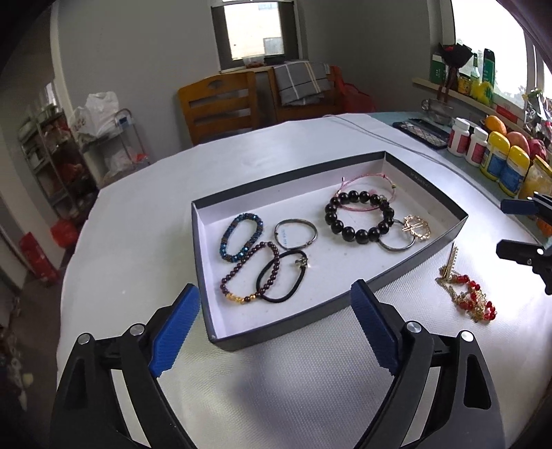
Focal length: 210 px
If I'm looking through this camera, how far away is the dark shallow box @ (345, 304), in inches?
6.4in, roughly.
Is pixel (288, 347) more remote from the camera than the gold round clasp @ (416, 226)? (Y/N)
N
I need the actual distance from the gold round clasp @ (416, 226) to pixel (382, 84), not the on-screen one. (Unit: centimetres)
My estimate is 110.6cm.
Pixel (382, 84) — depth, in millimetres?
Maybe 870mm.
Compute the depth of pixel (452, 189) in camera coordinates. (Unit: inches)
10.7in from the camera.
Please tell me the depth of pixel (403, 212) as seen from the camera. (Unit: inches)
I'd estimate 9.6in.
